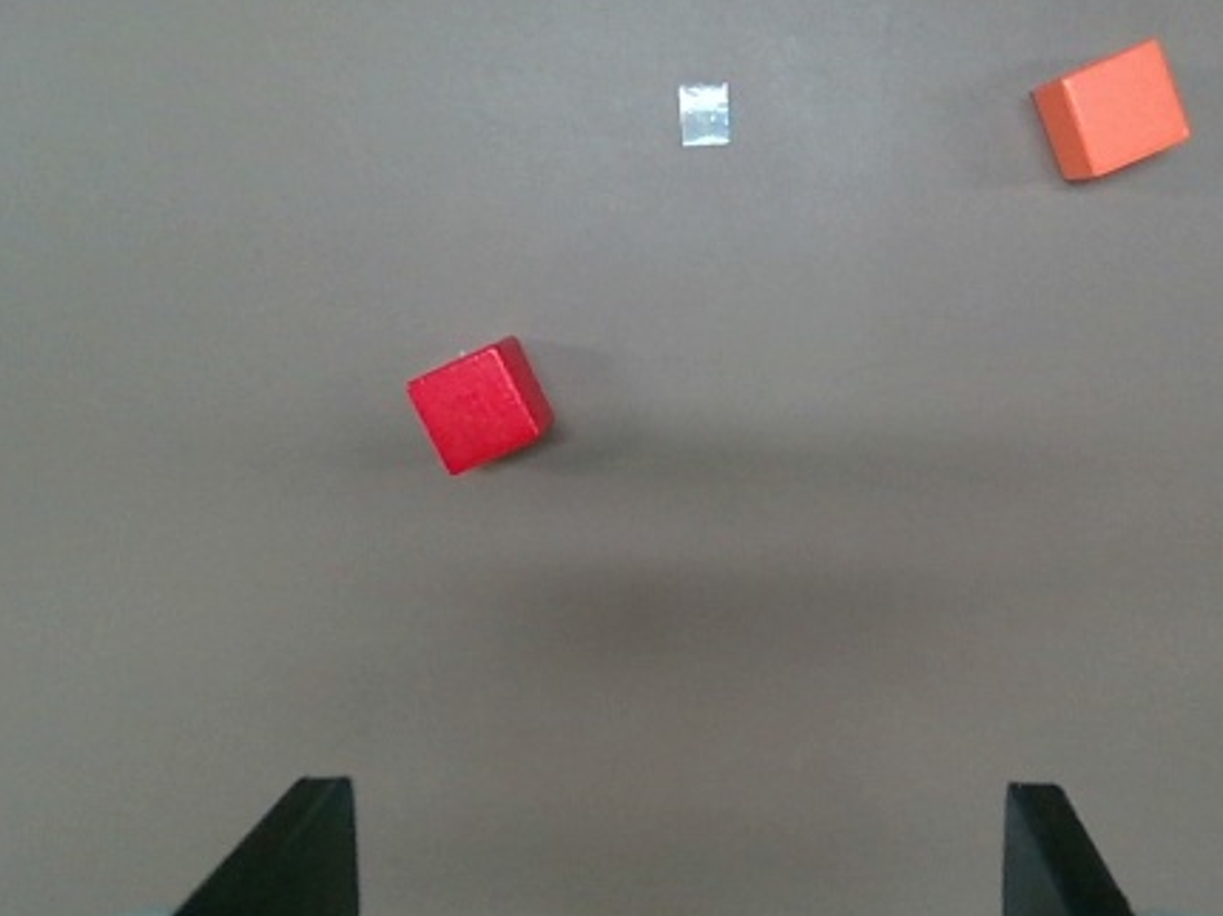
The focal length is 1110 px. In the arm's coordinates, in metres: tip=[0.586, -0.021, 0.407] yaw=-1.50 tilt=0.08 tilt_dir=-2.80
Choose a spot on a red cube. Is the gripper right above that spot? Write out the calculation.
Red cube: pixel (479, 405)
Spot straight below the gripper: (716, 378)
Error right in the image ≈ -0.109 m
Error up in the image ≈ 0.000 m
Image right, in the arm's axes = (cos(yaw), sin(yaw)) = (cos(-1.50), sin(-1.50)) = (0.071, -0.997)
Image up, in the arm's axes = (-sin(yaw), cos(yaw)) = (0.997, 0.071)
Move = error right * image right + error up * image up = -0.109 * (0.071, -0.997) + 0.000 * (0.997, 0.071) = (-0.008, 0.109) m
Target = tip + move = (0.586, -0.021) + (-0.008, 0.109) = (0.578, 0.088) m
Length of the move = sqrt((-0.008)^2 + 0.109^2) = 0.109 m
Lined up (within 0.02 m)? 0.109 >= 0.02, so no
